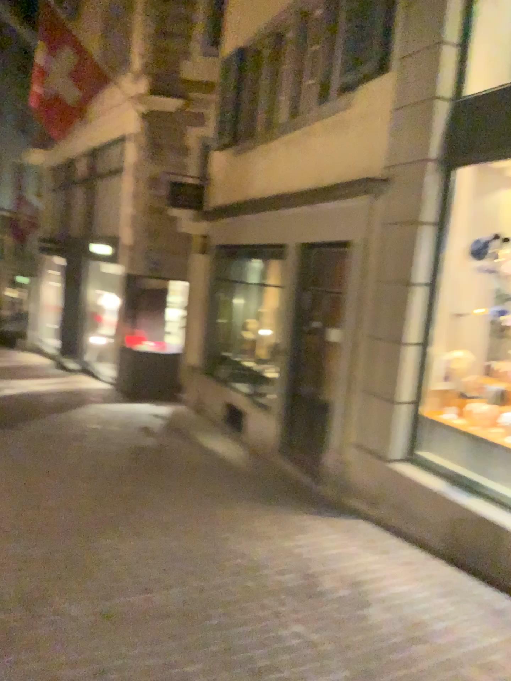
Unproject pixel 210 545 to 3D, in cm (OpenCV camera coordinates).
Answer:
(-31, 147, 399)

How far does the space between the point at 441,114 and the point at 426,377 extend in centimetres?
203

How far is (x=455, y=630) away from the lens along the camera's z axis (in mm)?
3059

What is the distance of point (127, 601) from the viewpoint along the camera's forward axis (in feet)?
10.5

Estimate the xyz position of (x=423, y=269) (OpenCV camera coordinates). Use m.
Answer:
(1.31, -0.50, 4.45)

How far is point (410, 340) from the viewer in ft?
14.9

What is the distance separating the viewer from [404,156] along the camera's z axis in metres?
4.59

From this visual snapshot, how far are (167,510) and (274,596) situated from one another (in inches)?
59.2

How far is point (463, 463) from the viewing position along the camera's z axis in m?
4.32

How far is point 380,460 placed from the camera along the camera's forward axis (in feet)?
15.4

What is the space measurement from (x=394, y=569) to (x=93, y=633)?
1942mm

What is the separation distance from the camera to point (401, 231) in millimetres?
4605

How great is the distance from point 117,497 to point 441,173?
12.2ft

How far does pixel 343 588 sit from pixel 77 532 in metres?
1.93

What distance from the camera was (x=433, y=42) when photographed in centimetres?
438

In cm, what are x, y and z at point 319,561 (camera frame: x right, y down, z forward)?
(43, 152, 382)

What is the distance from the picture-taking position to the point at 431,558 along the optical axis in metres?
3.98

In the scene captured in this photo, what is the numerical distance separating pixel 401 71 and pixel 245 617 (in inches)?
162
